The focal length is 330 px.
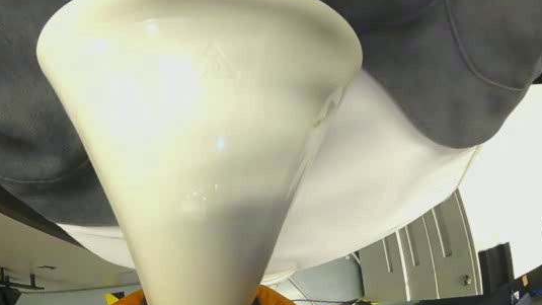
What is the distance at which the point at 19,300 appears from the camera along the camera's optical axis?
87.4cm

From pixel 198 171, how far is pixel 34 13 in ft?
0.29

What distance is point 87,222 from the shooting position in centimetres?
20.1

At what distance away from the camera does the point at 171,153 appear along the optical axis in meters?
0.08

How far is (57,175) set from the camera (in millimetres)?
146

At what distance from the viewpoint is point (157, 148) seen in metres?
0.08

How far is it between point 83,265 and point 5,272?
19.4cm

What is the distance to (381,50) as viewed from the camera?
14.8cm

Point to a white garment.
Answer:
(384, 185)

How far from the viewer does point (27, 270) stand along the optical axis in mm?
456

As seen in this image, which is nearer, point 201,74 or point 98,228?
point 201,74

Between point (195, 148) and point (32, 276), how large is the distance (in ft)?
2.33

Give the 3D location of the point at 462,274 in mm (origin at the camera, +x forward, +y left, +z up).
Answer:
(451, -347, -233)

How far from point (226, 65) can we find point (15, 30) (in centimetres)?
8.5

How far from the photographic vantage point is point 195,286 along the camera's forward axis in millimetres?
93

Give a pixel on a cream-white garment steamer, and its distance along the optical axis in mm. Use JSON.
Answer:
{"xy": [197, 164], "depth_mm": 84}

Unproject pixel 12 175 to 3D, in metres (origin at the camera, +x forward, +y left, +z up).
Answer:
(0.132, 0.134, -0.015)

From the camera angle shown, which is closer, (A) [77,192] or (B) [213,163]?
(B) [213,163]
